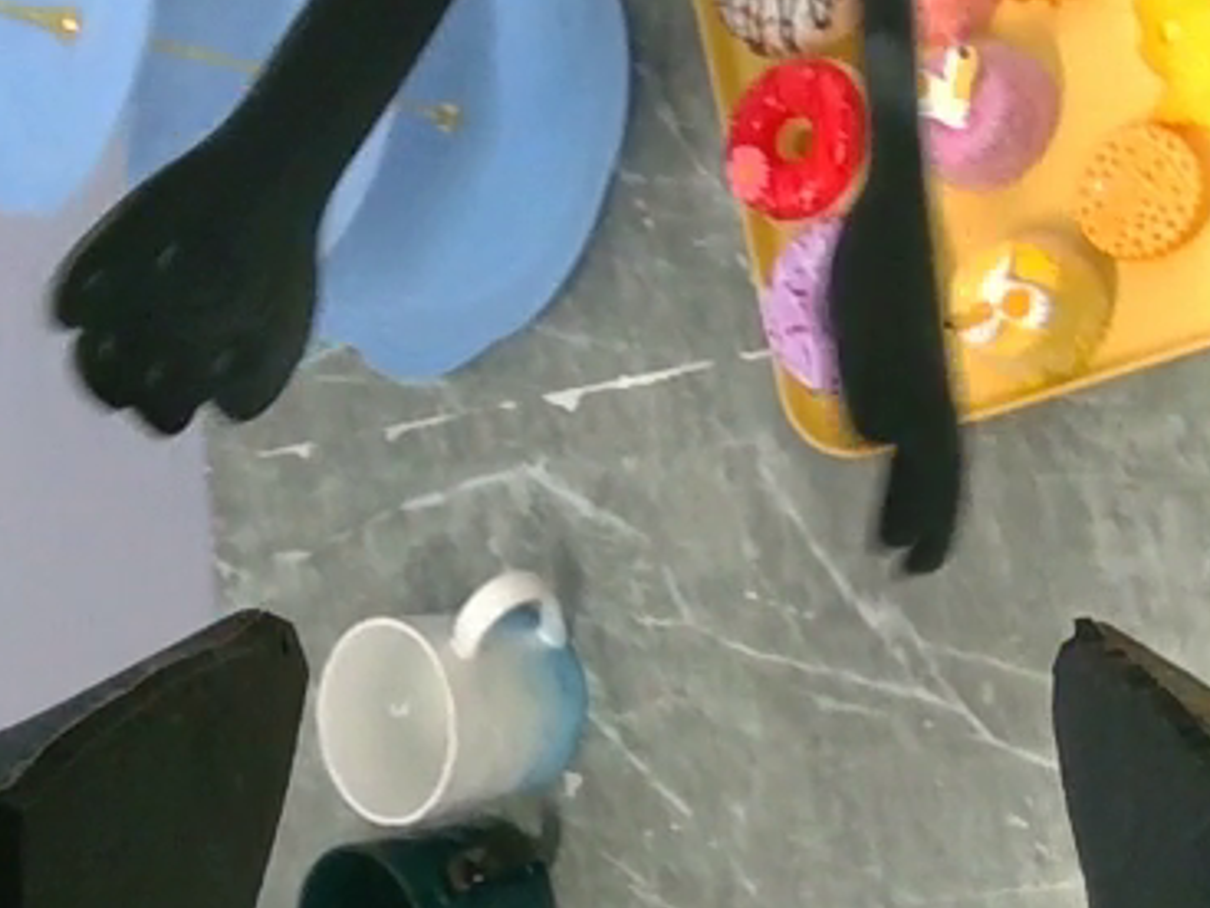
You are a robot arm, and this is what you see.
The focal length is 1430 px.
Seen from the camera, the white ceramic mug lies at a depth of 0.588 meters.
Tip to tip, the white ceramic mug measures about 0.120 meters.
The breadth of the white ceramic mug is about 0.084 meters.
The distance from the camera to the yellow tray is 0.491 meters.
Relative to the camera, the purple doughnut near (x=981, y=149) sits at a depth of 0.512 meters.
